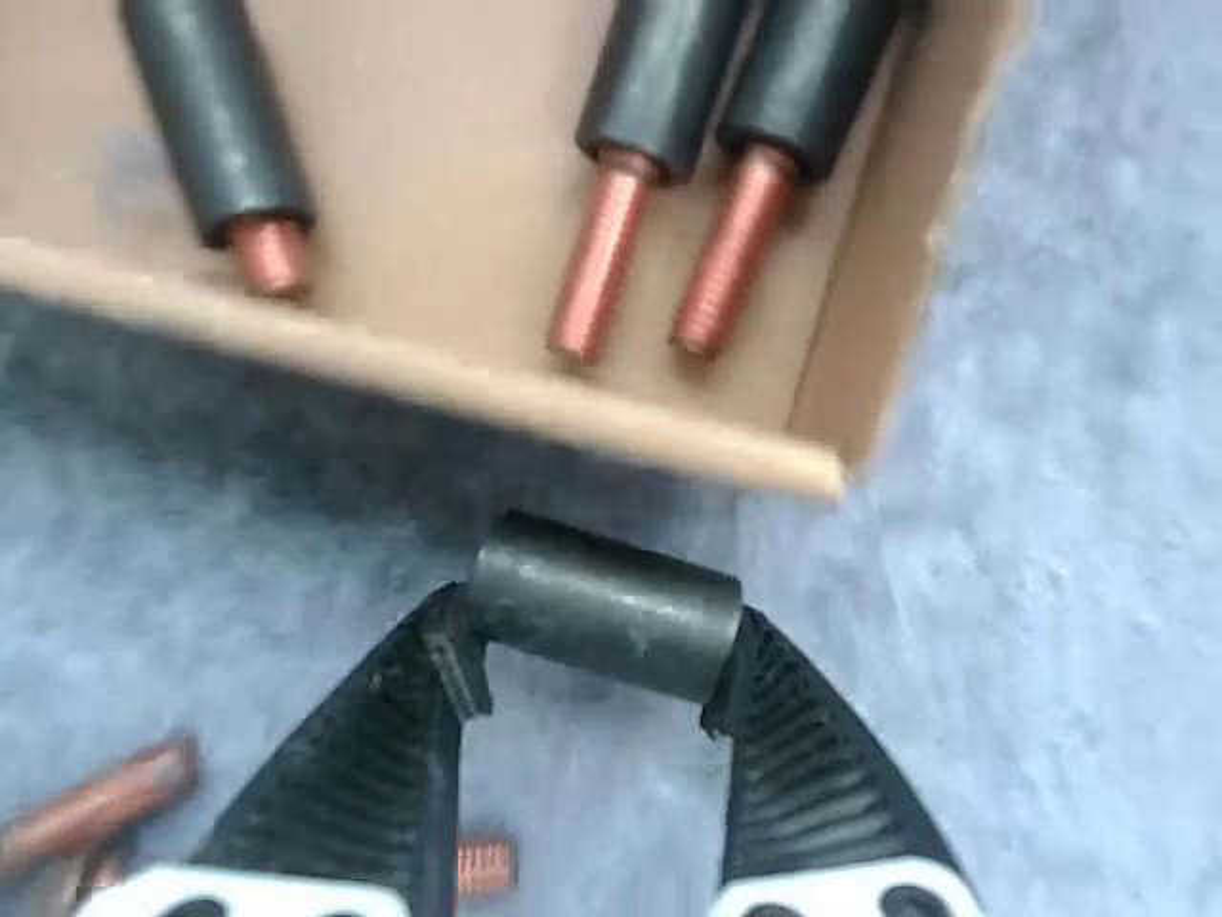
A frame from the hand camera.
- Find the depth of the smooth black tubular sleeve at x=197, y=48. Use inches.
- 4.7 in
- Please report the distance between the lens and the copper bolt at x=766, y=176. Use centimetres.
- 12.3 cm
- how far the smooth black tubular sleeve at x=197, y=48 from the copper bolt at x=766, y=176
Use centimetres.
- 8.1 cm
